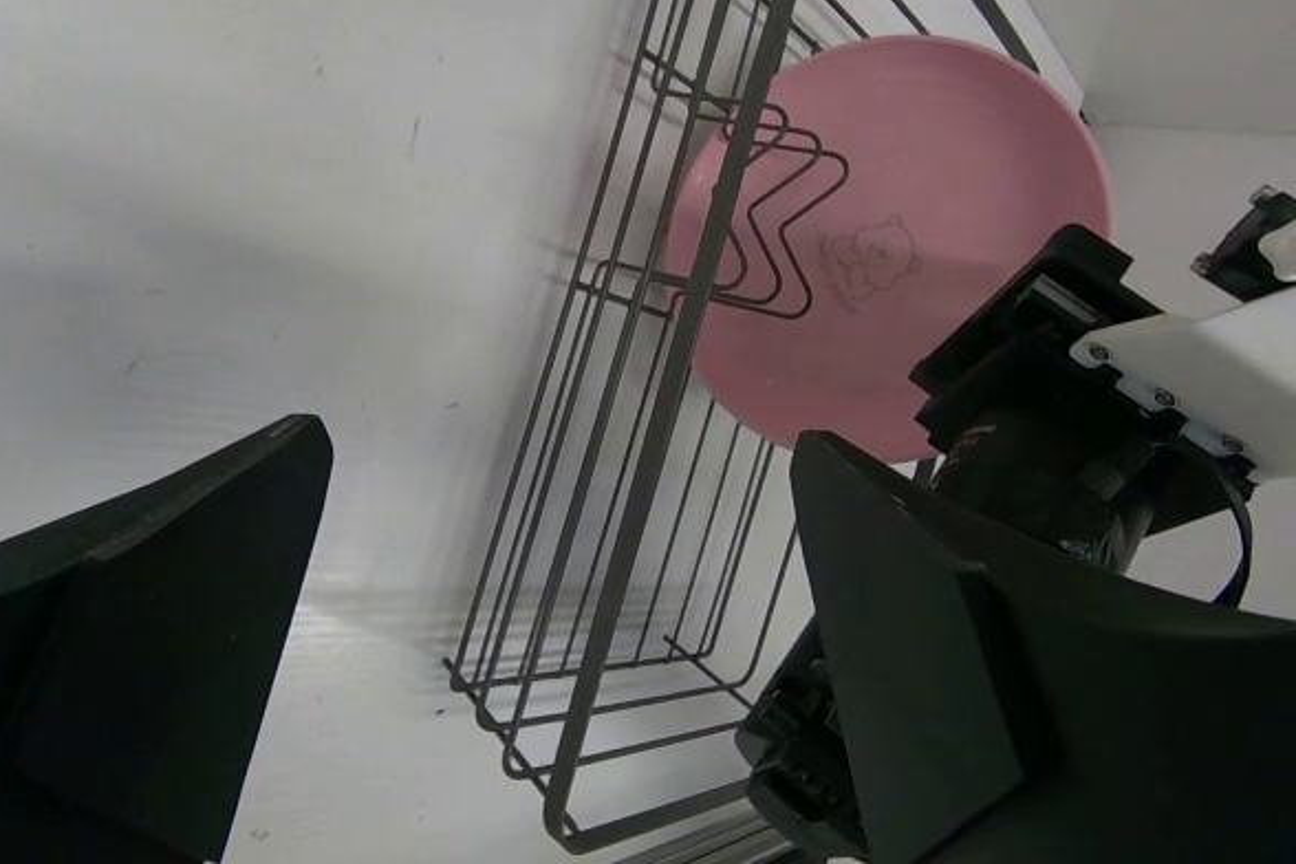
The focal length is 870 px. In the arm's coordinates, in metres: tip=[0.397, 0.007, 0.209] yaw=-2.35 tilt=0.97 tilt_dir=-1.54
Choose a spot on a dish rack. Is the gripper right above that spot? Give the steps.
Dish rack: at (622, 582)
Where the gripper would land: (155, 291)
Gap right in the image ≈ 0.113 m
Gap up in the image ≈ -0.107 m
Image right, in the arm's axes = (cos(yaw), sin(yaw)) = (cos(-2.35), sin(-2.35)) = (-0.703, -0.711)
Image up, in the arm's axes = (-sin(yaw), cos(yaw)) = (0.711, -0.703)
Move = gap right · image right + gap up · image up = 0.113 · (-0.703, -0.711) + (-0.107) · (0.711, -0.703) = (-0.156, -0.005) m
Target = tip + move = (0.397, 0.007) + (-0.156, -0.005) = (0.241, 0.002) m
Length of the move = √((-0.156)² + (-0.005)²) = 0.156 m
Lined up (within 0.02 m)? 0.156 ≥ 0.02, so no
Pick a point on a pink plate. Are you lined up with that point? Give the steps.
Pink plate: at (970, 157)
Where the gripper would land: (155, 291)
Gap right in the image ≈ 0.306 m
Gap up in the image ≈ 0.041 m
Image right, in the arm's axes = (cos(yaw), sin(yaw)) = (cos(-2.35), sin(-2.35)) = (-0.703, -0.711)
Image up, in the arm's axes = (-sin(yaw), cos(yaw)) = (0.711, -0.703)
Move = gap right · image right + gap up · image up = 0.306 · (-0.703, -0.711) + 0.041 · (0.711, -0.703) = (-0.186, -0.246) m
Target = tip + move = (0.397, 0.007) + (-0.186, -0.246) = (0.211, -0.239) m
Length of the move = √((-0.186)² + (-0.246)²) = 0.308 m
Lined up (within 0.02 m)? 0.308 ≥ 0.02, so no
